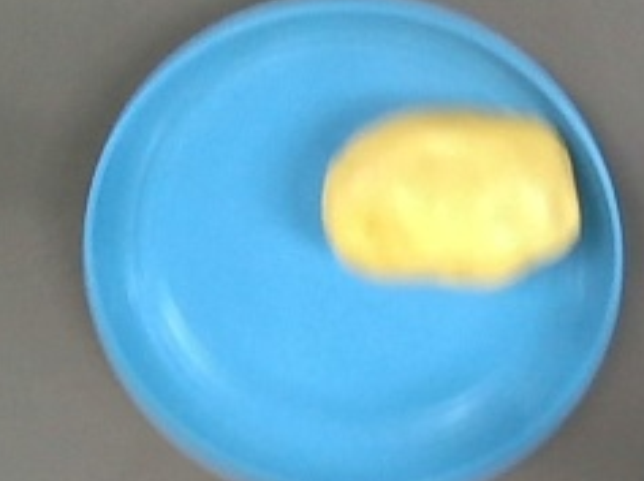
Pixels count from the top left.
When packing a bag, which of the blue plate at x=327, y=387 or the potato is the bulkier item to fit in?
the blue plate

Does a leftward nudge carry the potato away from the centre or toward the centre of the image?
toward the centre

Lit by the same flash from equal distance, which of the blue plate at x=327, y=387 or the potato would block less of the light?
the potato

If one arm comes in from the left edge of the photo and another from the right, which arm is nearer to the potato, left or right?
right

